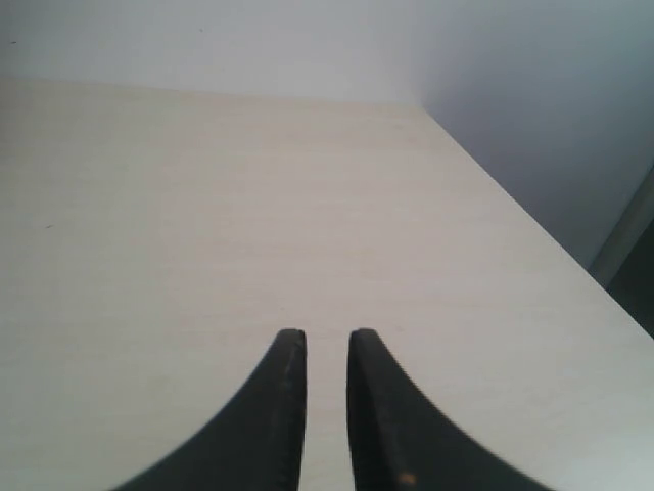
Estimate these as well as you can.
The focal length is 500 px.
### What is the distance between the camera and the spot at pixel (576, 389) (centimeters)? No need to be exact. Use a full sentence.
The distance from the camera to the spot at pixel (576, 389) is 37 cm.

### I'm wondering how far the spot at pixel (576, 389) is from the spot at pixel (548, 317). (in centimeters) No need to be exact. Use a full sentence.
A string stretched from the spot at pixel (548, 317) to the spot at pixel (576, 389) would measure 7 cm.

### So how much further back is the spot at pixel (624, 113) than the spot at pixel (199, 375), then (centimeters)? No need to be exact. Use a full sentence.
Relative to the camera, the spot at pixel (624, 113) is deeper than the spot at pixel (199, 375) by 51 cm.

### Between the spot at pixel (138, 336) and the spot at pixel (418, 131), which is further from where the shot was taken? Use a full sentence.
Comparing the spot at pixel (138, 336) and the spot at pixel (418, 131), the more distant object is the spot at pixel (418, 131).

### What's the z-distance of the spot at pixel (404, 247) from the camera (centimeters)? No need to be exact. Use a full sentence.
The distance between the lens and the spot at pixel (404, 247) is 47 cm.

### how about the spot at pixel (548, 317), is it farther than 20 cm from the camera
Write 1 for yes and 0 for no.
1

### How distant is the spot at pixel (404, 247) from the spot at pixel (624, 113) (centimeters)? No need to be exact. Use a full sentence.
Taking depth into account, the spot at pixel (624, 113) and the spot at pixel (404, 247) are 58 cm apart.

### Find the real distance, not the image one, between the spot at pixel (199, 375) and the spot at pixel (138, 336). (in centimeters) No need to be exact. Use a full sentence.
The straight-line distance between the spot at pixel (199, 375) and the spot at pixel (138, 336) is 5 cm.

